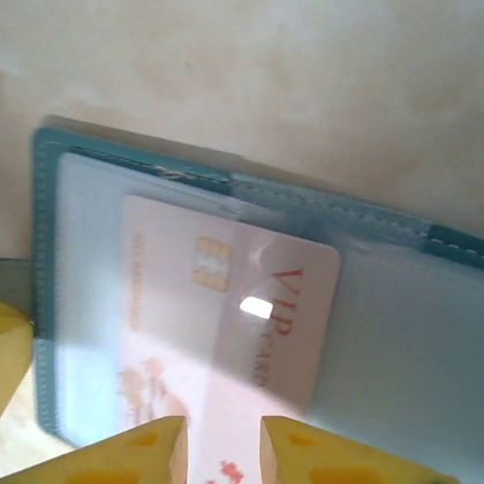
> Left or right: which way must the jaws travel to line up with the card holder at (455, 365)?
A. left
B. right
B
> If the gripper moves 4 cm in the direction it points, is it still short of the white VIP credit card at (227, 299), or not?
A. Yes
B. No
B
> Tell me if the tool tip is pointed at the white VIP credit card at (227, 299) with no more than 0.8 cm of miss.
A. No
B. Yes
A
